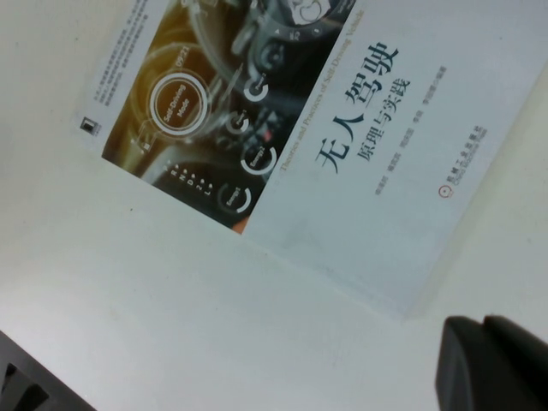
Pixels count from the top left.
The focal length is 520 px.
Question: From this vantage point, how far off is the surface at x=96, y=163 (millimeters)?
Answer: 345 millimeters.

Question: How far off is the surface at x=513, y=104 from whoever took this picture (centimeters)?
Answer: 27.3 centimeters.

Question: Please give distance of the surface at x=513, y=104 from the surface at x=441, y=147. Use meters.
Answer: 0.041 meters.

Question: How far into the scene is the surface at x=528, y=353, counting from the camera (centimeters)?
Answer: 9.6 centimeters.

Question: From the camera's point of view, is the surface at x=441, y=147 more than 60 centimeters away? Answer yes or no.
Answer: No.

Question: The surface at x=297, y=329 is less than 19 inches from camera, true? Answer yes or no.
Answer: Yes.

